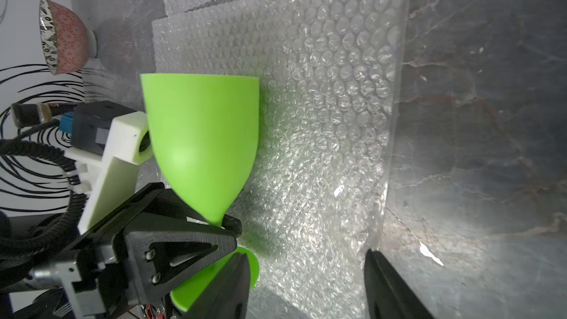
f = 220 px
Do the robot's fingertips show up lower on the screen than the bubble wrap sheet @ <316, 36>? yes
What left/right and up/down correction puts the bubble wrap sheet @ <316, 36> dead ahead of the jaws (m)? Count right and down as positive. [0.005, -0.076]
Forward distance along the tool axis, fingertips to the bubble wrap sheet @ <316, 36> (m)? 0.114
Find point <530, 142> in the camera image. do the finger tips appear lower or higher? lower
